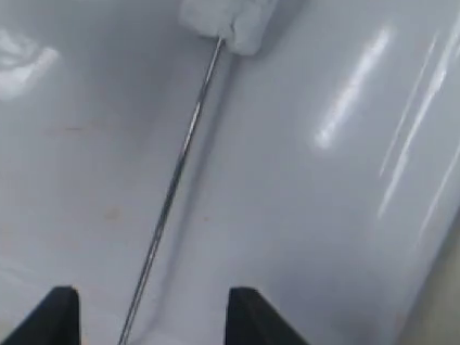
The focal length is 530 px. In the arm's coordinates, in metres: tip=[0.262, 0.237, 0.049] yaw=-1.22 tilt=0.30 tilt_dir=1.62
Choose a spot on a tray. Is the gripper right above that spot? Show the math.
Tray: at (29, 75)
Going straight down, the gripper lands at: (203, 234)
Gap right in the image: about -0.062 m
Gap up in the image: about 0.048 m
Image right, in the arm's axes = (cos(yaw), sin(yaw)) = (cos(-1.22), sin(-1.22)) = (0.344, -0.939)
Image up, in the arm's axes = (-sin(yaw), cos(yaw)) = (0.939, 0.344)
Move = gap right * image right + gap up * image up = -0.062 * (0.344, -0.939) + 0.048 * (0.939, 0.344) = (0.024, 0.075) m
Goal = tip + move = (0.262, 0.237) + (0.024, 0.075) = (0.286, 0.312) m
Length of the move = sqrt(0.024^2 + 0.075^2) = 0.079 m
Lined up (within 0.02 m)? 0.079 >= 0.02, so no
